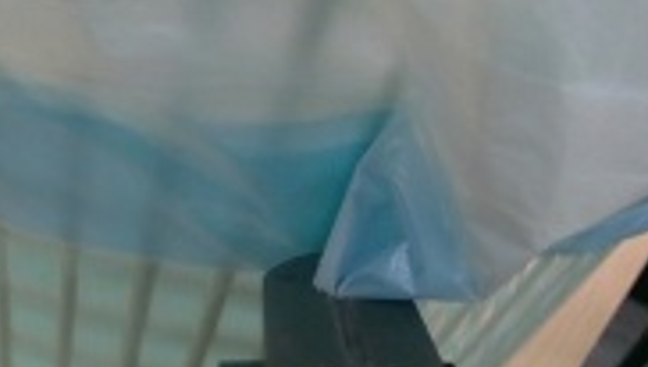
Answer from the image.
Report the depth value at pixel 151,208.
116 mm
For this image, determine the depth of pixel 37,172.
113 mm
Tell me the distance between pixel 37,172 and pixel 23,350.
42 mm
Is pixel 379,183 more remote from the camera than pixel 19,308?
Nope
What is the distance between the camera and pixel 23,350?
137 mm
Estimate the real-world distance between pixel 105,236 and pixel 350,137.
45 mm
I need the actual distance from pixel 379,183 to pixel 19,308, not the on-screen one.
74 mm
